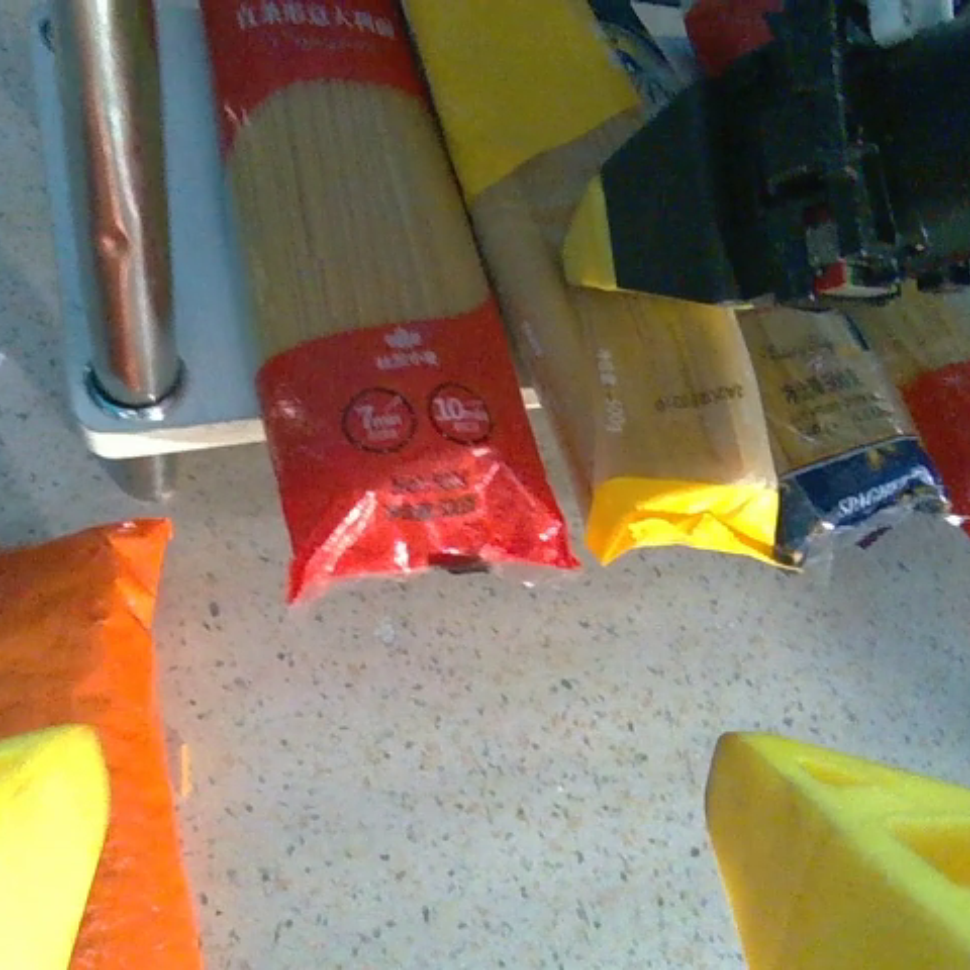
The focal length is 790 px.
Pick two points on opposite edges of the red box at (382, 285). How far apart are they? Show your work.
Physical size ≈ 7.9 cm
Edge pixels: (250, 305), (482, 270)
Size in the image = √((482 − 250)² + (305 − 270)²) = 235 px
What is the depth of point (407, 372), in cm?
23.1
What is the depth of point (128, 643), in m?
0.24
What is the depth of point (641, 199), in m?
0.22
